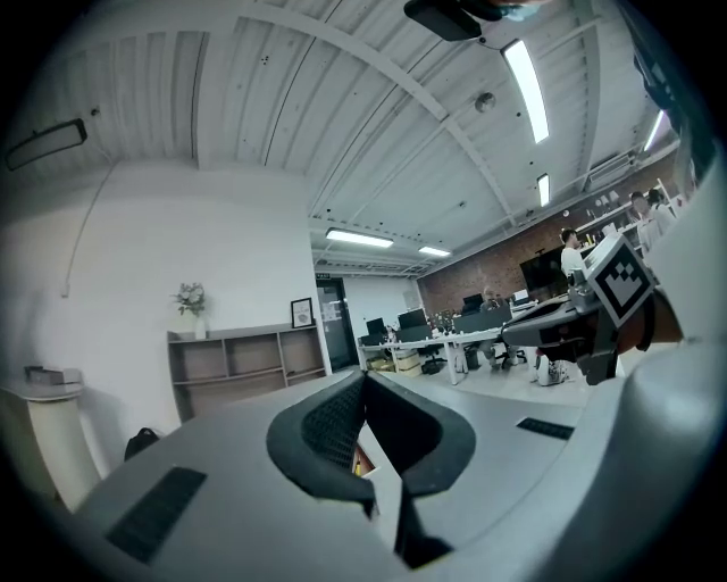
distance from the spot at 445,241 to the spot at 253,310 (metres)	4.7
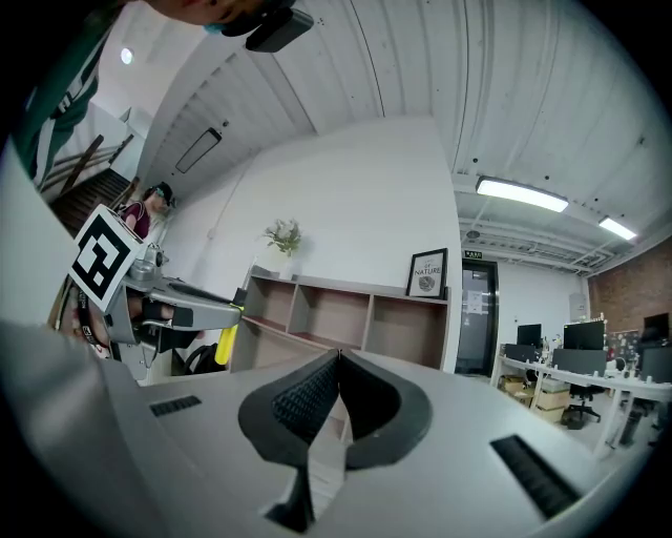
distance from the spot at 230,240 to the spot at 411,152 (metres)	1.5
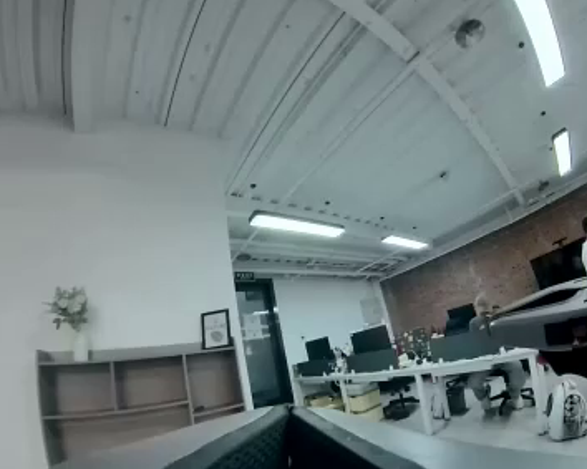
distance from the spot at 145,309 to the spot at 292,209 (metres)	2.4
